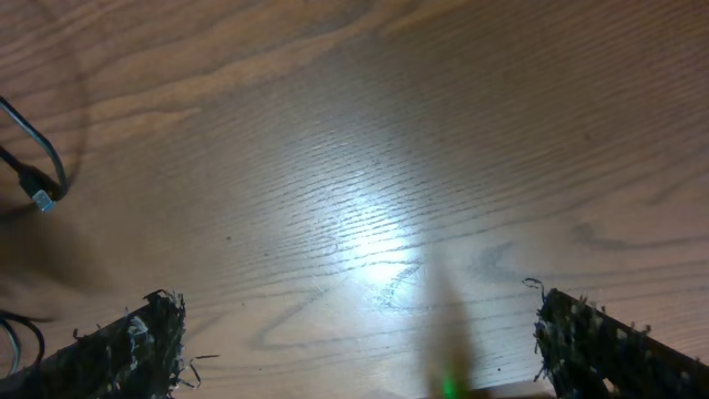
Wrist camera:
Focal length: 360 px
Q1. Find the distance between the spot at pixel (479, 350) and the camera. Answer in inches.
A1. About 13.3 in.

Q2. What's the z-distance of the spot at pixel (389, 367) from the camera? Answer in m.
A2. About 0.358 m.

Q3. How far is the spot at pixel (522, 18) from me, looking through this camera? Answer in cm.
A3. About 22.0 cm.

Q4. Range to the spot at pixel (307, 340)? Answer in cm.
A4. About 35.3 cm.

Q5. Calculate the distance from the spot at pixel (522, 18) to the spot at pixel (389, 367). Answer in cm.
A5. About 32.0 cm.

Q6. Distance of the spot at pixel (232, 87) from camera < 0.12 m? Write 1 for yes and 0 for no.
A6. 0

